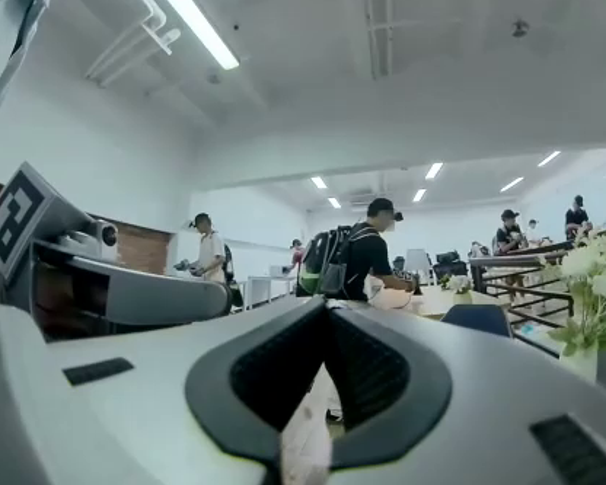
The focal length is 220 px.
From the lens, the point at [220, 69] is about 71 inches away.
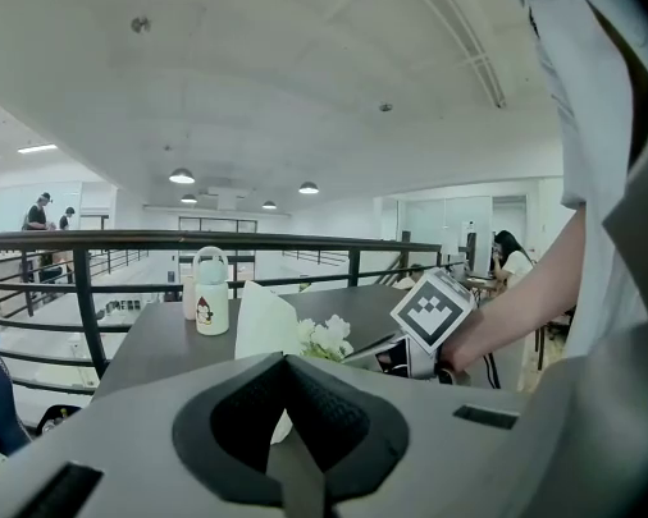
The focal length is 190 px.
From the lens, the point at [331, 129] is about 157 inches away.
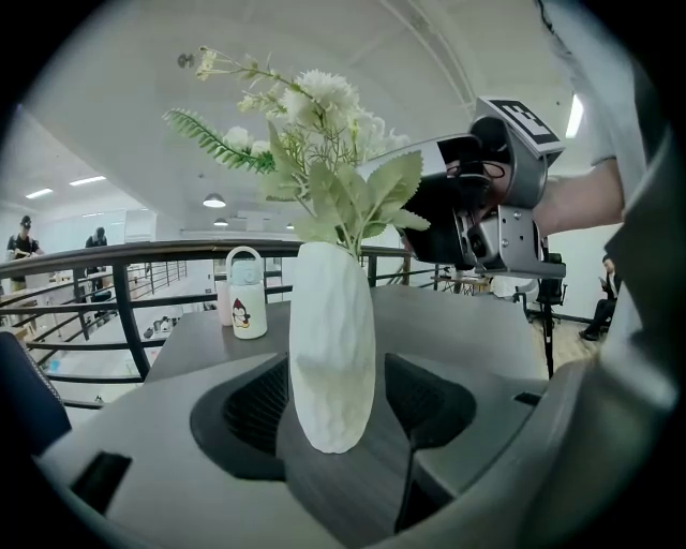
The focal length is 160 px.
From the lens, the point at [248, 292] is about 13 inches away.
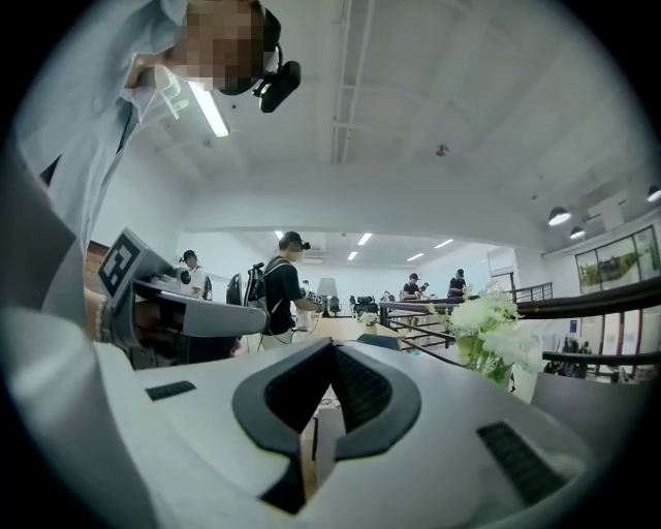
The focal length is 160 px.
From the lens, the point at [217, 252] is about 126 inches away.
